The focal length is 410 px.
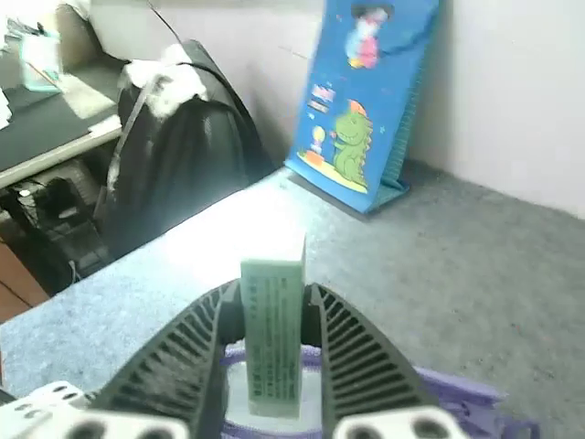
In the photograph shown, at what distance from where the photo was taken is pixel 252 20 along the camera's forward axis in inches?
30.39

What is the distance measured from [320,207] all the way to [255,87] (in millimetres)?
438

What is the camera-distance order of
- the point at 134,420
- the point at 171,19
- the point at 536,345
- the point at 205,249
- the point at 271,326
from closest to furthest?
the point at 134,420, the point at 271,326, the point at 536,345, the point at 205,249, the point at 171,19

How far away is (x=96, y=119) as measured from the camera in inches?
45.90

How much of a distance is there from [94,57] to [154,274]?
67.71 inches

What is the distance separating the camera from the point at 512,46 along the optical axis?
42.1cm

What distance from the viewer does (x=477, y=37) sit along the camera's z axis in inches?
17.52

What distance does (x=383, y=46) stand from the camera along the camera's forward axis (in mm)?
501

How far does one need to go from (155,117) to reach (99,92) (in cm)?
80.2

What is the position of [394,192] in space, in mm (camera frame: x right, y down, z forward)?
(123, -36, 547)

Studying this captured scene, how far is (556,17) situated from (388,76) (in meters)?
0.179

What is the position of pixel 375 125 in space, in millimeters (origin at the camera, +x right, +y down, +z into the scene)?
(92, -118, 519)

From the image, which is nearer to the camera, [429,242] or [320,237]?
[429,242]

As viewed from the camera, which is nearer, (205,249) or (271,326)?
(271,326)

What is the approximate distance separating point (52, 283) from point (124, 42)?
2.980ft

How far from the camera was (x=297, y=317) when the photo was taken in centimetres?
11.9

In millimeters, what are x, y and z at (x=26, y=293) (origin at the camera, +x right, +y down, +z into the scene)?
(-854, 226, 1279)

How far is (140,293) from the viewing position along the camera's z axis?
51.4 cm

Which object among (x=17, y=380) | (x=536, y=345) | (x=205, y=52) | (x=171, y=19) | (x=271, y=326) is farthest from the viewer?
(x=171, y=19)

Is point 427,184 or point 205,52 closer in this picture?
point 427,184

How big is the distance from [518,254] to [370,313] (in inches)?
6.61

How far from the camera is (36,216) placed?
1722 mm

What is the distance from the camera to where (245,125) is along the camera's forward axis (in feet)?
2.574
